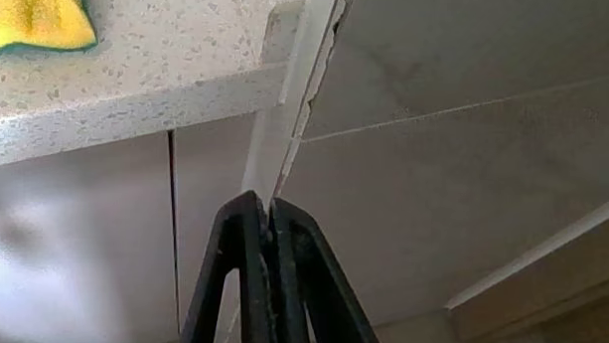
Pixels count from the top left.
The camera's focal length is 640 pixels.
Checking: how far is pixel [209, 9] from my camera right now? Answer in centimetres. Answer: 32.2 centimetres.
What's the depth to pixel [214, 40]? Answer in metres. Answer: 0.316 metres.
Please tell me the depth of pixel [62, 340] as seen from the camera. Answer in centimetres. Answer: 86.0 centimetres.
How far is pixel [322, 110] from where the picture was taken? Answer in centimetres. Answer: 34.3 centimetres.
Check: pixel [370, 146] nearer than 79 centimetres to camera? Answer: Yes.
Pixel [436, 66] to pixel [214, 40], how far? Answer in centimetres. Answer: 11.1 centimetres.
